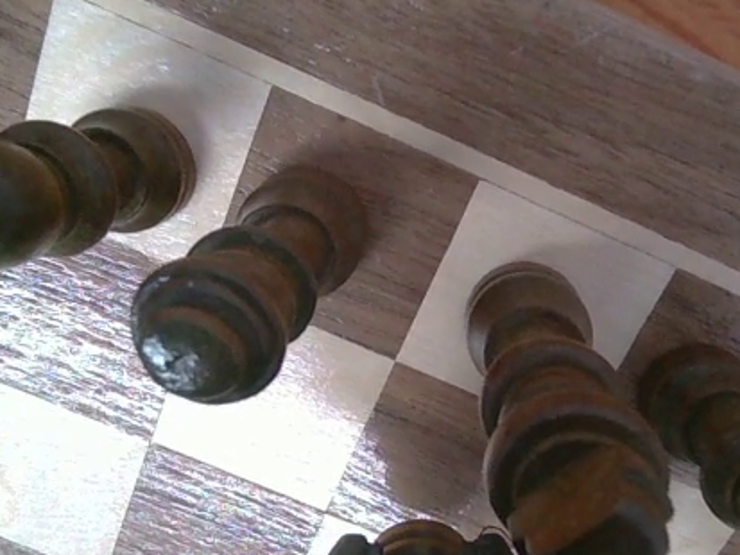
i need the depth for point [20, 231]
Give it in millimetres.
67 mm
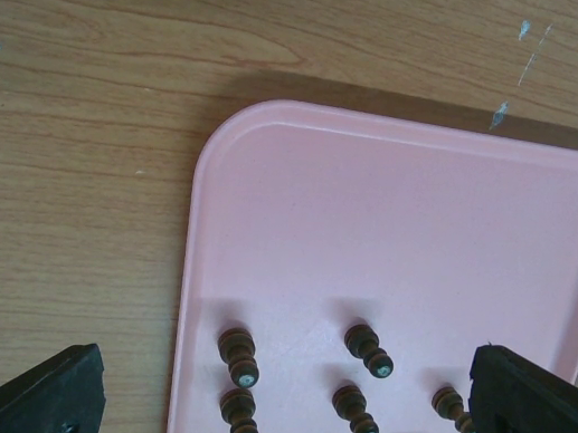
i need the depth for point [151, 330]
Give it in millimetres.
187 mm
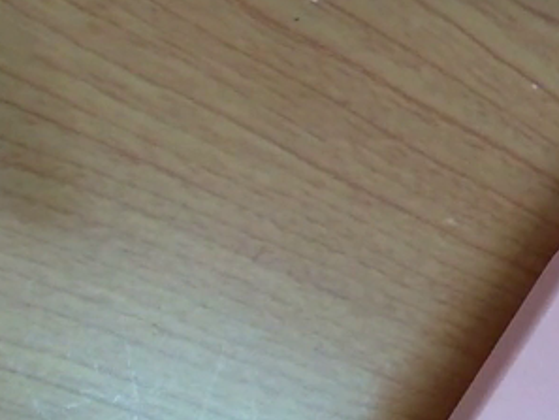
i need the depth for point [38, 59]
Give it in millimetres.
120 mm
